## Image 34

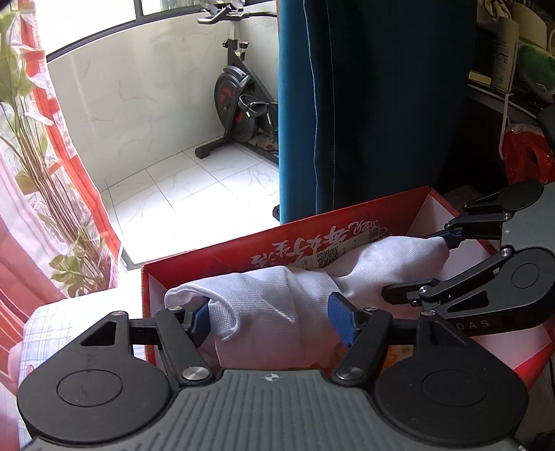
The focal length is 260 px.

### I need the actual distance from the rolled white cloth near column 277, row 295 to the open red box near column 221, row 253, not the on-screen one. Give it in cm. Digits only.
9.2

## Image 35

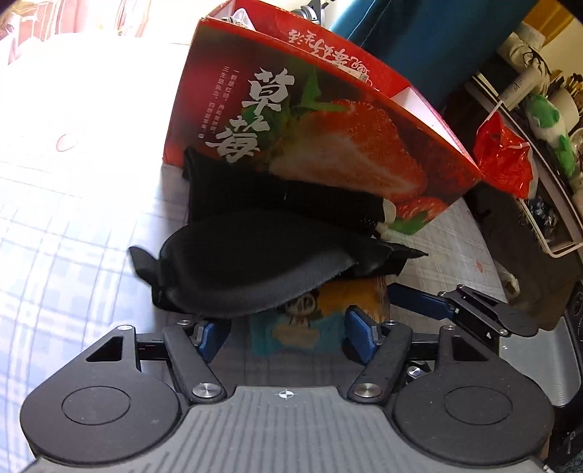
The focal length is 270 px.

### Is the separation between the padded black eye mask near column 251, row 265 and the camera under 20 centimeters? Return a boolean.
true

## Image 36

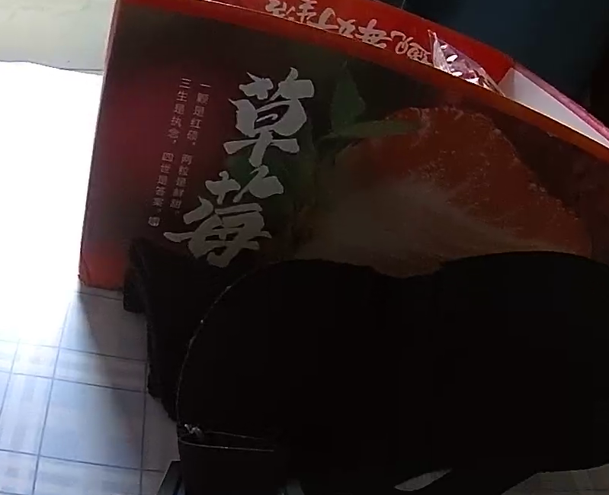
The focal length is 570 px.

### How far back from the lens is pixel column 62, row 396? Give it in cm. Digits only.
18.5

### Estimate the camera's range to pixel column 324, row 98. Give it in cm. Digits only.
20.5

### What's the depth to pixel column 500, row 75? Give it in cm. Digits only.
45.1

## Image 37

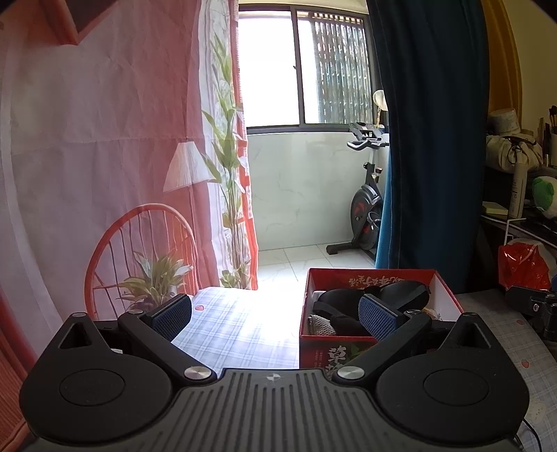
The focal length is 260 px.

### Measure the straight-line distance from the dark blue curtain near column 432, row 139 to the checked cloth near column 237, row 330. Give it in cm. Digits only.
65.6

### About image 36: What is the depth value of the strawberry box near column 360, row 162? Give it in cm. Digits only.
22.3

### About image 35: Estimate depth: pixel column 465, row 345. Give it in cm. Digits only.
7.5

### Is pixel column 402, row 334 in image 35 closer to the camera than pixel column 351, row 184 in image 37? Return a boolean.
true

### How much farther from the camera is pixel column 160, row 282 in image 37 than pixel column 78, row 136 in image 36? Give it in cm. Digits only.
22.1

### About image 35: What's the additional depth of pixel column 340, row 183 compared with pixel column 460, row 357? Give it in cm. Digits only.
16.7

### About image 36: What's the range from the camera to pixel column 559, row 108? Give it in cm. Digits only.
38.8

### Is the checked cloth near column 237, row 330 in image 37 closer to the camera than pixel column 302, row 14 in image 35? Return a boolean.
true

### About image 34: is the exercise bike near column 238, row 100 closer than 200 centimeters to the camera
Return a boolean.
true

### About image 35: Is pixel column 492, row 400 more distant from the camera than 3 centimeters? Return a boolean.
true

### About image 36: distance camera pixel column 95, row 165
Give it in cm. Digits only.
20.3

